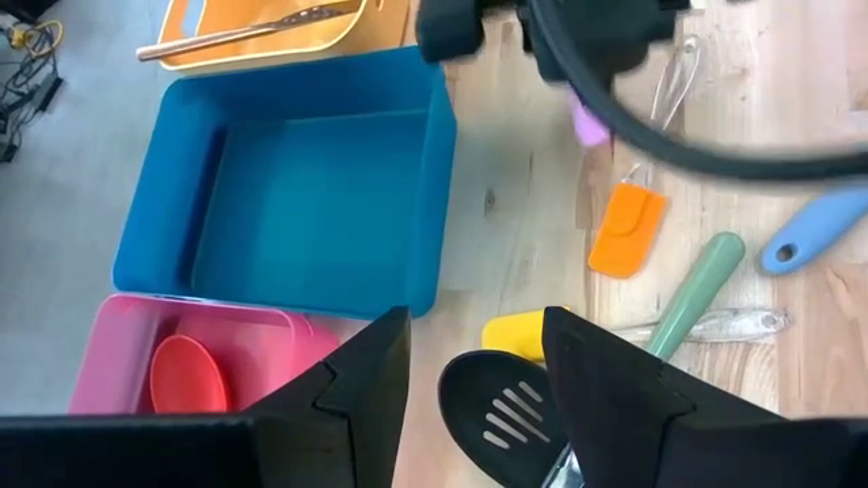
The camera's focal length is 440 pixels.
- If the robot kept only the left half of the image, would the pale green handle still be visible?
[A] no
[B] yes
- A
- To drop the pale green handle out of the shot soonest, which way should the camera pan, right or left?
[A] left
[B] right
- A
